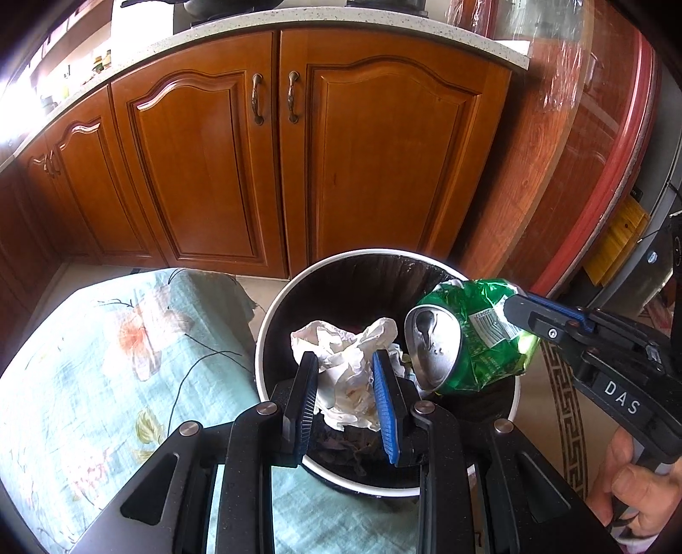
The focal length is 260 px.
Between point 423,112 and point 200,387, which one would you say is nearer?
point 200,387

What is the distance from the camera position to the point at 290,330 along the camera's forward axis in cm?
20.6

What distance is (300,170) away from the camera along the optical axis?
521mm

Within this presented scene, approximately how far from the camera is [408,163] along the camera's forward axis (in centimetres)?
49.8

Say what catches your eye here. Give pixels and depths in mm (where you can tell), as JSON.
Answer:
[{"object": "round white-rimmed trash bin", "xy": [273, 307], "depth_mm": 190}, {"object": "can", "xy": [469, 336], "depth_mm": 131}, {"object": "crumpled white paper", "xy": [345, 358], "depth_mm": 120}, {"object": "pale blue floral cloth", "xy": [106, 362]}]

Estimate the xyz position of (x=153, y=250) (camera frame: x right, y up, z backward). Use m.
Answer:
(-0.646, 0.140, -0.714)

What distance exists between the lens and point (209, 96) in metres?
0.371

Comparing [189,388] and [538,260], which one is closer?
[189,388]

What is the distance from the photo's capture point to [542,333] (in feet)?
0.359

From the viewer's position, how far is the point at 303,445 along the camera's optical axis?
0.073 metres

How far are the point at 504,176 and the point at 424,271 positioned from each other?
0.501 metres

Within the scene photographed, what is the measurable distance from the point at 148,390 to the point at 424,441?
0.655 feet

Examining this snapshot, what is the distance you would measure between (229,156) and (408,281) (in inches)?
19.36

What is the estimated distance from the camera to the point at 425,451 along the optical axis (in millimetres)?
64

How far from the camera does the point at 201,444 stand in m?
0.060

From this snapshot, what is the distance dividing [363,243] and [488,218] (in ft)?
1.154

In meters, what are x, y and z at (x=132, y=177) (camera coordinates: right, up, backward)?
(-0.585, 0.316, -0.495)

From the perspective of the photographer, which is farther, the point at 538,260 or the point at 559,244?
the point at 538,260
